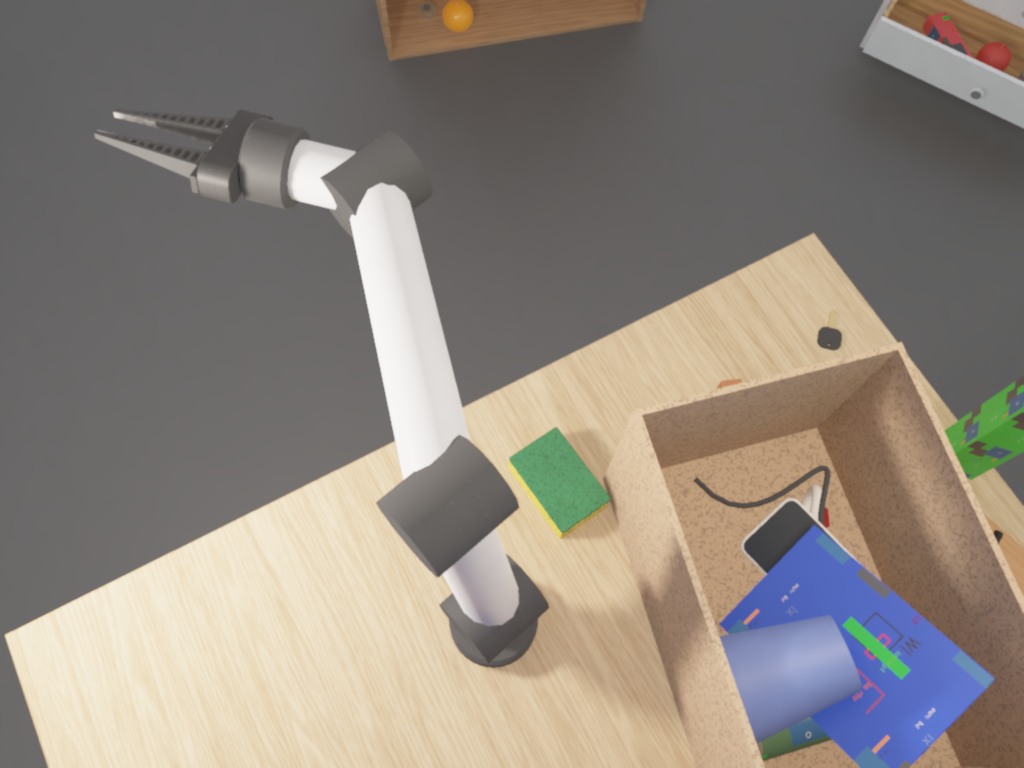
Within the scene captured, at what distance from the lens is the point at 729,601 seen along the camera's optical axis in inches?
37.02

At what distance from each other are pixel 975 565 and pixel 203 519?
58.45 inches

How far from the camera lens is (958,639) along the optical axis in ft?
2.734

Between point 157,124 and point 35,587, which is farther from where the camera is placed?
point 35,587

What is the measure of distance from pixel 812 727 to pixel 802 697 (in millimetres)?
156

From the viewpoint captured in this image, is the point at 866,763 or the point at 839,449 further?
the point at 839,449

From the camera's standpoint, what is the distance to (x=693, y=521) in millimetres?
972

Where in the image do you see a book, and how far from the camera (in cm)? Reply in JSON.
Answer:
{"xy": [881, 647], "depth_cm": 76.8}

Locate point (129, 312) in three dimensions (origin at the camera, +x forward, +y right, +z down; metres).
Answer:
(2.004, -0.859, -0.161)

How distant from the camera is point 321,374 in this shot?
1.960 m

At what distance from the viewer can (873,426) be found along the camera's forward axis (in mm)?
892

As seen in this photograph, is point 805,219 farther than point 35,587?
Yes

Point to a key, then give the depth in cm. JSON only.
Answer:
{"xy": [829, 335], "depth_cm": 106.0}

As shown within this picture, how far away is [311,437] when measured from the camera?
1.905m

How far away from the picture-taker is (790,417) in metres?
0.938

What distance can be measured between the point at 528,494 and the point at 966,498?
0.427 meters

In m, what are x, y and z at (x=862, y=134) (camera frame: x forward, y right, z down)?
(2.240, 0.880, -0.626)

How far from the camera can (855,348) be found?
105.8cm

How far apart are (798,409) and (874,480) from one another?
0.107 metres
